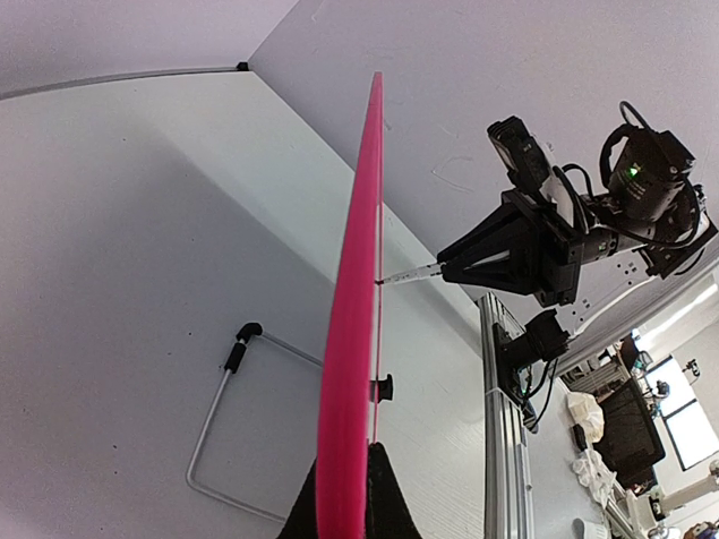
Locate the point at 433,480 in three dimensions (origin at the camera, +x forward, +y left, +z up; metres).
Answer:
(0.378, -0.082, -0.233)

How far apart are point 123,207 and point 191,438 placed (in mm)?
206

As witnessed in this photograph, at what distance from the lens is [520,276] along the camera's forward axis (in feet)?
0.983

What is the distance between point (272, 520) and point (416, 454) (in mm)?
199

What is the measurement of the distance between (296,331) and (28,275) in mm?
246

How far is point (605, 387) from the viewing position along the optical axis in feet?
6.091

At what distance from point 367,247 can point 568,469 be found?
831 mm

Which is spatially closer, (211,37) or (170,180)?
(170,180)

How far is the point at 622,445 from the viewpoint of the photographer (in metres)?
1.523

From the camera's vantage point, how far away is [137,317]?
251 millimetres

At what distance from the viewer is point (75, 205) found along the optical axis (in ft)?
0.836

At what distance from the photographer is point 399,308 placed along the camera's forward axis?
54.8cm

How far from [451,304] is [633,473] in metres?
1.662

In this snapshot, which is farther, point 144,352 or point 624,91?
point 624,91

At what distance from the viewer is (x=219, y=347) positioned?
293 mm

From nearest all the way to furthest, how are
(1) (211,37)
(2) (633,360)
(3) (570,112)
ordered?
(1) (211,37) < (3) (570,112) < (2) (633,360)

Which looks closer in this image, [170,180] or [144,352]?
[144,352]

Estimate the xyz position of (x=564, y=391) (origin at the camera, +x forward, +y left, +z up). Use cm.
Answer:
(91.1, -55.7, -33.0)

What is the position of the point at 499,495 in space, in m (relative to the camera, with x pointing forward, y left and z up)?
(0.438, -0.192, -0.306)

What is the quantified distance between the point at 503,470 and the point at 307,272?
39.0 centimetres

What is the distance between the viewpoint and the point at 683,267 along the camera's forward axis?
449mm

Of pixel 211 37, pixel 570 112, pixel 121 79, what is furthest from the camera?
pixel 570 112

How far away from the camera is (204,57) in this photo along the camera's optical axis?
57.2 cm
